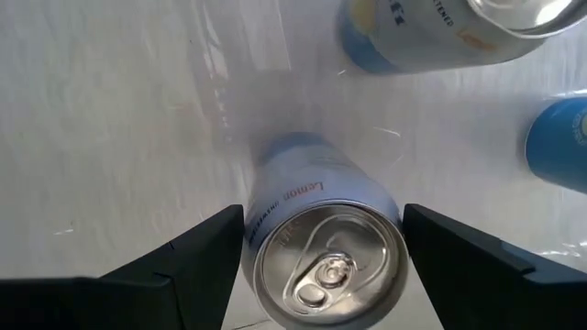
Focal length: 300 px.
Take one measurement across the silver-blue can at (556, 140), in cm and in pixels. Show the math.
Actual size: about 5.9 cm
Edge pixels: (556, 103), (556, 182)
Apparent size = 182 - 103 = 79 px
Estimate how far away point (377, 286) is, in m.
0.104
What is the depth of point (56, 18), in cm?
18.4
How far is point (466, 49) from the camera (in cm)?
9.9
